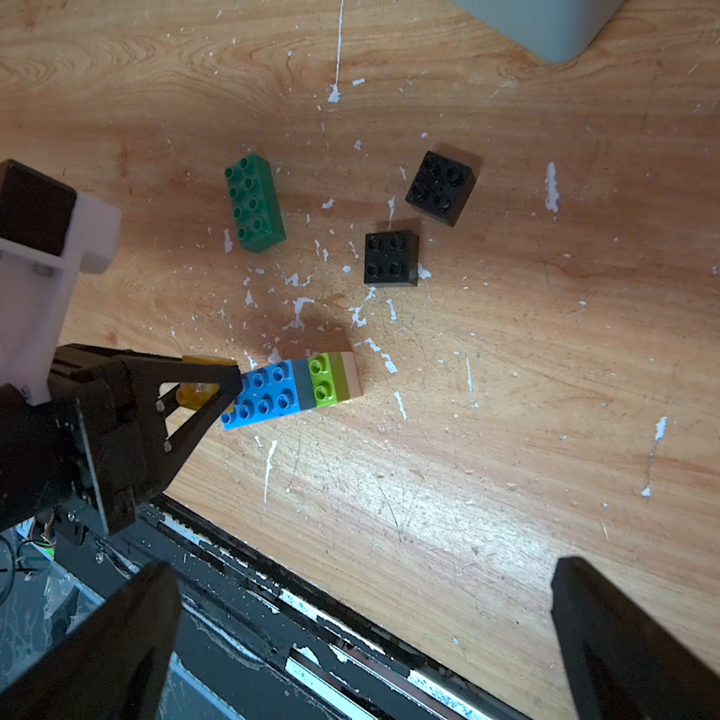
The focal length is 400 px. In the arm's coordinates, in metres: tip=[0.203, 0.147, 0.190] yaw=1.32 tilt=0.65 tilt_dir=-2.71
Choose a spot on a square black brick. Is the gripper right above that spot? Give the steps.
Square black brick: pixel (390, 248)
Spot straight below the gripper: (489, 444)
Offset right in the image: about -0.059 m
Offset up in the image: about 0.117 m
Image right, in the arm's axes = (cos(yaw), sin(yaw)) = (cos(1.32), sin(1.32)) = (0.248, 0.969)
Image up, in the arm's axes = (-sin(yaw), cos(yaw)) = (-0.969, 0.248)
Move = offset right * image right + offset up * image up = -0.059 * (0.248, 0.969) + 0.117 * (-0.969, 0.248) = (-0.128, -0.028) m
Goal = tip + move = (0.203, 0.147) + (-0.128, -0.028) = (0.075, 0.119) m
Length of the move = sqrt((-0.128)^2 + (-0.028)^2) = 0.131 m
Lined up (within 0.02 m)? 0.131 >= 0.02, so no
